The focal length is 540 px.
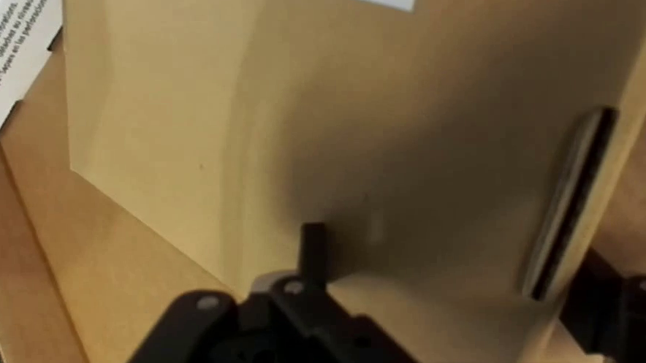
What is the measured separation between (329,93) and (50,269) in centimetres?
26.0

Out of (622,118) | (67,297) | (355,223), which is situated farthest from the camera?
(67,297)

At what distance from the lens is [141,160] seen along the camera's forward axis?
218mm

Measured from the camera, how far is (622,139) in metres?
0.102

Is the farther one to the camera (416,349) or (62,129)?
(62,129)

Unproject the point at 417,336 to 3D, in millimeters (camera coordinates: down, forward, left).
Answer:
(41, 140, -25)

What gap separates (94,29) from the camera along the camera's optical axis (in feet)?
0.702

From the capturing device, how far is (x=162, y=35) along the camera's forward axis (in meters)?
0.184

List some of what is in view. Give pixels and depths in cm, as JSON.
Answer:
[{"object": "shallow tray", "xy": [25, 289], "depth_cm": 31.2}, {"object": "cardboard box", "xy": [262, 107], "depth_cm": 16.0}]

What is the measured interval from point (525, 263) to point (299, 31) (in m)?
0.082

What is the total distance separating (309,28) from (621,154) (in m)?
0.081

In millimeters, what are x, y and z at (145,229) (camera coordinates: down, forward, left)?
(25, 281, 92)

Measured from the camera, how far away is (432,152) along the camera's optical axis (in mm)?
126

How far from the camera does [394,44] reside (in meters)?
0.128

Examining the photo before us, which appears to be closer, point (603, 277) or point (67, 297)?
point (603, 277)

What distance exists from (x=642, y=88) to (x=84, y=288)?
0.979 feet

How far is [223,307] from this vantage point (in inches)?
4.41

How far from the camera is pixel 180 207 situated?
20.7 centimetres
